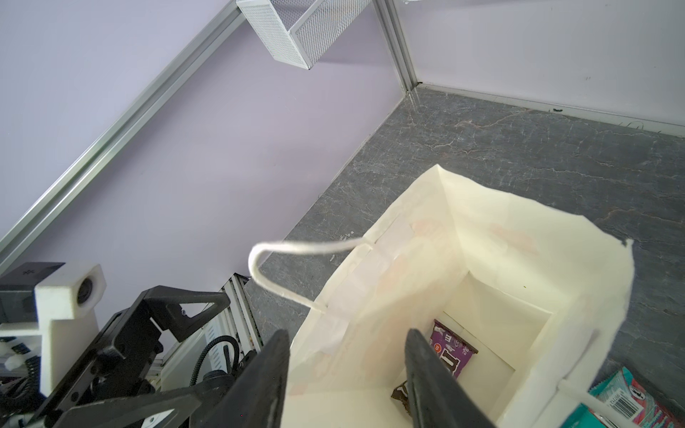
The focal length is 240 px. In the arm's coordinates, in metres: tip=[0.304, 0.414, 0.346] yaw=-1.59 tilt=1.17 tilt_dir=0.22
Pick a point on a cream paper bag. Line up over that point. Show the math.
Cream paper bag: pixel (462, 237)
Going straight down, the gripper lands at: (463, 378)
Error right in the image ≈ 0.052 m
Error up in the image ≈ 0.116 m
Image right, in the arm's axes = (cos(yaw), sin(yaw)) = (cos(-1.59), sin(-1.59)) = (-0.019, -1.000)
Image up, in the arm's axes = (-sin(yaw), cos(yaw)) = (1.000, -0.019)
Move = error right × image right + error up × image up = 0.052 × (-0.019, -1.000) + 0.116 × (1.000, -0.019) = (0.115, -0.054) m
New position = tip + move = (0.304, 0.414) + (0.115, -0.054) = (0.419, 0.360) m
Distance to move = √(0.115² + (-0.054)²) = 0.127 m
Lined up to begin with (within 0.02 m)? 0.127 ≥ 0.02, so no
